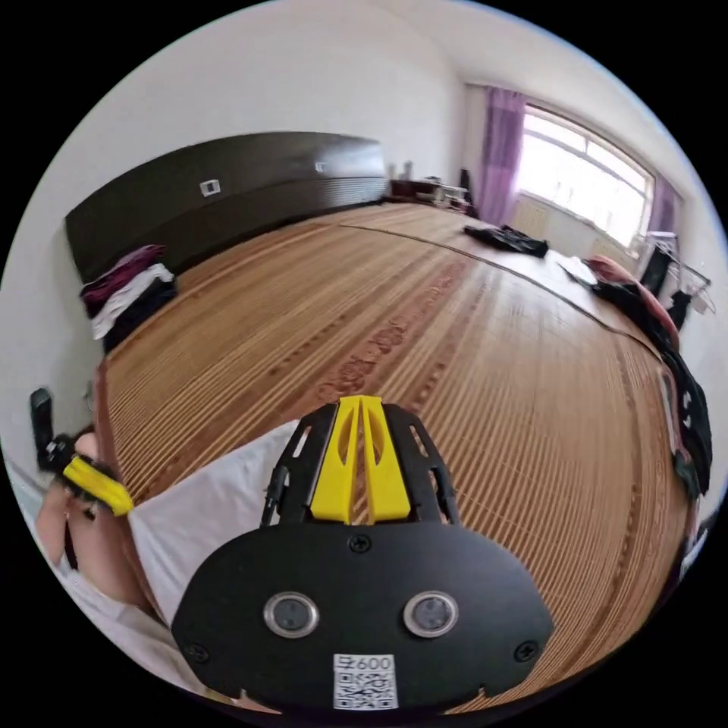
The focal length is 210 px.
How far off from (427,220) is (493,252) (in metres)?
0.569

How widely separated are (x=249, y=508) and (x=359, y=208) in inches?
79.50

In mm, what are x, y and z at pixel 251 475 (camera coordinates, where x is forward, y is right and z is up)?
(229, -135, -125)

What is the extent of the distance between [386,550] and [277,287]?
2.134ft

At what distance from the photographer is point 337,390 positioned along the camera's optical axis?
0.344m

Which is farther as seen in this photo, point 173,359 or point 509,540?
point 173,359

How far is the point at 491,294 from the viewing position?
1.724 ft

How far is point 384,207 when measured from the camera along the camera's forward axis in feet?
4.765

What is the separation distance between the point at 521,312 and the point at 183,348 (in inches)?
35.13

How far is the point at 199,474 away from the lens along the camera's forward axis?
9.04 inches

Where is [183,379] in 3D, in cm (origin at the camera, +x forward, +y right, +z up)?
(36.2, -37.3, -1.0)

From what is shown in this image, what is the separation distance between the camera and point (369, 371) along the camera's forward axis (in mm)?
367

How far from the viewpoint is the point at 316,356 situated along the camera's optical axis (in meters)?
0.392

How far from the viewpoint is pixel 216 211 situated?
2.806 ft

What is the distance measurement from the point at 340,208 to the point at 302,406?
189.3 cm

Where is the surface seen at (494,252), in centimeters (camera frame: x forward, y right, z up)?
(75.8, 60.7, 54.8)

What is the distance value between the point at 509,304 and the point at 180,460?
82.9cm

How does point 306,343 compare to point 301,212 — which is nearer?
point 306,343

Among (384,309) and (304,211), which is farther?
(304,211)

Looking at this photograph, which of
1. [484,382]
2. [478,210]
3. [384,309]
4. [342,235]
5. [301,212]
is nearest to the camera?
[484,382]

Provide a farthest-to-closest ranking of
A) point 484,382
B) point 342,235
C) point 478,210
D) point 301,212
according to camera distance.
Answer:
point 478,210
point 301,212
point 342,235
point 484,382

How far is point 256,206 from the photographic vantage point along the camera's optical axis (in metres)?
1.023

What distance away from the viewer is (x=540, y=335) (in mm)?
422
